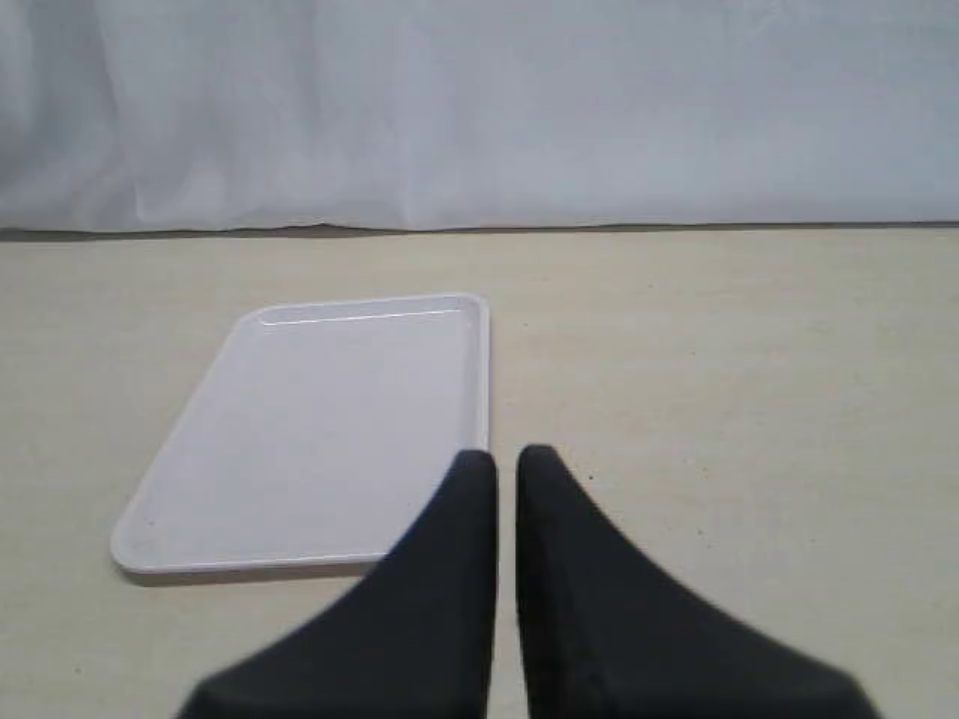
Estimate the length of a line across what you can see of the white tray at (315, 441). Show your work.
Physical size ≈ 19.7 cm
Edge pixels: (166, 443), (486, 423)
Size in pixels = sqrt((486 - 166)^2 + (443 - 423)^2) = 321 px
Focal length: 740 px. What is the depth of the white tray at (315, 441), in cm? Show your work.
Depth = focal length * physical size / size in pixels = 740 * 19.7 / 321 = 45.4 cm
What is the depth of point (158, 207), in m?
0.72
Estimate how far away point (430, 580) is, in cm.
7.7
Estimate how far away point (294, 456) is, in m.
0.44
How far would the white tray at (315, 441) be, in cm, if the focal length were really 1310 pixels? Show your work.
Depth = focal length * physical size / size in pixels = 1310 * 19.7 / 321 = 80.4 cm
